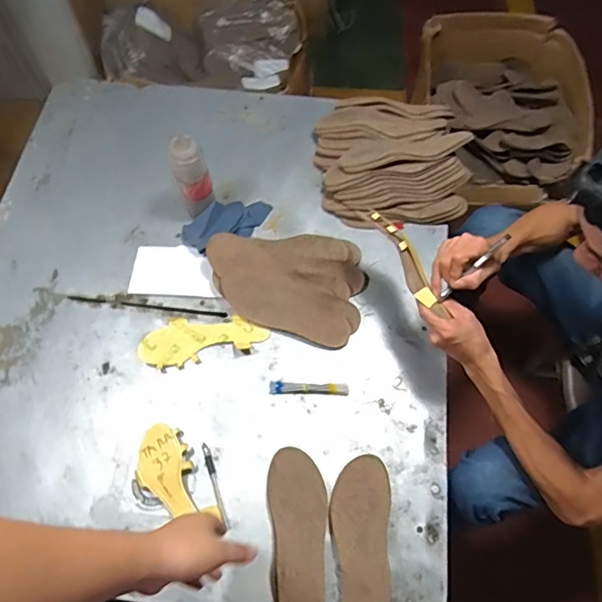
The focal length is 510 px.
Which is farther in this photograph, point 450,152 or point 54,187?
point 54,187

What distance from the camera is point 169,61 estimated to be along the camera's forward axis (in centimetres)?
141.8

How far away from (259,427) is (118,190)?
570 mm

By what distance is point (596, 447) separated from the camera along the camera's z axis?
794 mm

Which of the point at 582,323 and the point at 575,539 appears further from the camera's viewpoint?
the point at 575,539

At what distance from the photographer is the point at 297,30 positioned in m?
1.52

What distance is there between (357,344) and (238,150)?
505mm

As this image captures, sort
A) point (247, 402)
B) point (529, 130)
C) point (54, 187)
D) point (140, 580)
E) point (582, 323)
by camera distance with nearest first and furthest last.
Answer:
point (140, 580) → point (247, 402) → point (582, 323) → point (54, 187) → point (529, 130)

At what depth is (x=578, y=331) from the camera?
97.1 centimetres

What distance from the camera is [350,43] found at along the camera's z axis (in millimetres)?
1981

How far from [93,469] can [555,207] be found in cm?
88.7

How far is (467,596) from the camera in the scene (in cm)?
115.7

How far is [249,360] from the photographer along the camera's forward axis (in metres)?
0.89

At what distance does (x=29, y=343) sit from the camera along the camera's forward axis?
91.0cm

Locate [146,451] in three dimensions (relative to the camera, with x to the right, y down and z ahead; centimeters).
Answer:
(-24.8, 24.2, 82.0)

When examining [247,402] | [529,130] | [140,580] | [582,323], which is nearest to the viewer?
[140,580]

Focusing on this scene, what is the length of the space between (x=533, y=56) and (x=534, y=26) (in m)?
0.08

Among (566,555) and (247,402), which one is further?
(566,555)

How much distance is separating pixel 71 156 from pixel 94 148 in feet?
0.17

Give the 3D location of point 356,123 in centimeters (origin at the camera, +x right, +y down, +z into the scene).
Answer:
(11.4, -36.1, 104.0)

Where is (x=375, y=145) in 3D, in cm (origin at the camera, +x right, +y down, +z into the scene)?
(14.7, -30.6, 100.2)

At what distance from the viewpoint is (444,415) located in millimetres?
846

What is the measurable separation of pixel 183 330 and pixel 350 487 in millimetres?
390
